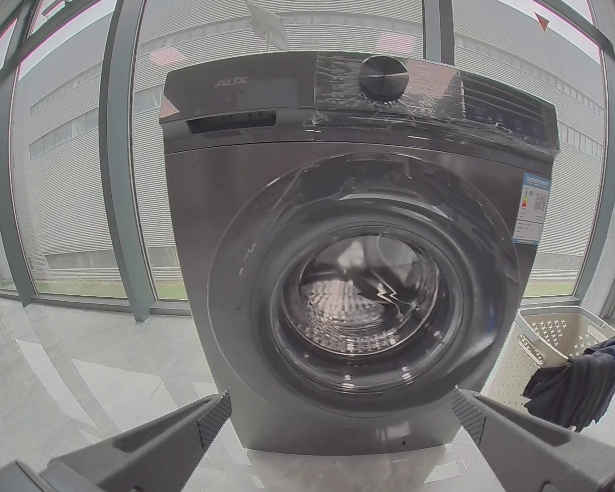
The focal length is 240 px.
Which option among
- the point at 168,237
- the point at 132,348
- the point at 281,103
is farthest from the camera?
the point at 168,237

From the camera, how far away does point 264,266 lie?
0.327m

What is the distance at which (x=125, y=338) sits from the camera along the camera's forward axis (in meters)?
0.992

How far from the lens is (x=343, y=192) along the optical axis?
29.8 centimetres

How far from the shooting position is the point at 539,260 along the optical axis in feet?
3.507

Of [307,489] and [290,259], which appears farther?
[307,489]

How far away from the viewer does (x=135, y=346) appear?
93.6 centimetres

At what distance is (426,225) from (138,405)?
1013mm

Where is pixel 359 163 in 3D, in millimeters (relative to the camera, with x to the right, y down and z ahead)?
(63, -103, 283)

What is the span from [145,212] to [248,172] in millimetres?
1140

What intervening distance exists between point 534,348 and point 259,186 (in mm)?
722

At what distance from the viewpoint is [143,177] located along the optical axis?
1082mm

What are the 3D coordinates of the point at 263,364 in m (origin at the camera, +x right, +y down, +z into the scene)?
(-0.078, 0.196, 0.367)

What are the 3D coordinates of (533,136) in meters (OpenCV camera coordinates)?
(0.310, -0.170, 0.231)

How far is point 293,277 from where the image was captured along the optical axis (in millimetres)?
350

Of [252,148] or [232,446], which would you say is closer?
[252,148]

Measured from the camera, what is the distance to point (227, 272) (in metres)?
0.314

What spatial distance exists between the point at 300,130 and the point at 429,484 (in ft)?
2.604

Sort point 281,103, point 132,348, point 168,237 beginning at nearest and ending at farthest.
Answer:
point 281,103 < point 132,348 < point 168,237

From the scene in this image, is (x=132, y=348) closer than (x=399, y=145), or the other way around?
(x=399, y=145)

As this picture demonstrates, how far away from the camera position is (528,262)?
11.46 inches

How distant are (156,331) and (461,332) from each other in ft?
4.272

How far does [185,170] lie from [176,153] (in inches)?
1.08
